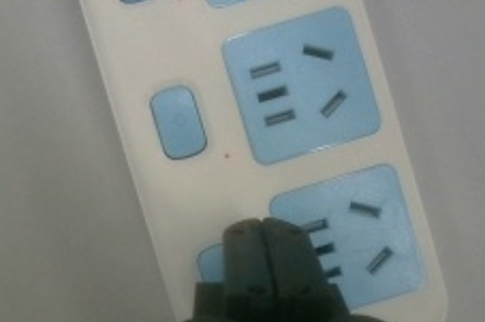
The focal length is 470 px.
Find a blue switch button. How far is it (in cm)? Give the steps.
Position in the image: (174, 107)
Edge pixels: (168, 88), (188, 155)
Size in pixels = √((188 − 168)² + (155 − 88)²) = 70 px
Physical size ≈ 1.8 cm
Depth = focal length × physical size ÷ size in pixels = 470 × 1.8 ÷ 70 = 12.1 cm
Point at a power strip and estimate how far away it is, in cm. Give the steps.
Position in the image: (238, 50)
Edge pixels: (138, 188), (394, 113)
Size in pixels = √((394 − 138)² + (188 − 113)²) = 267 px
Physical size ≈ 6.9 cm
Depth = focal length × physical size ÷ size in pixels = 470 × 6.9 ÷ 267 = 12.1 cm
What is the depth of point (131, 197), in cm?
14.8
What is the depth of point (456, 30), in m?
0.148
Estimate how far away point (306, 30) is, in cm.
11.8
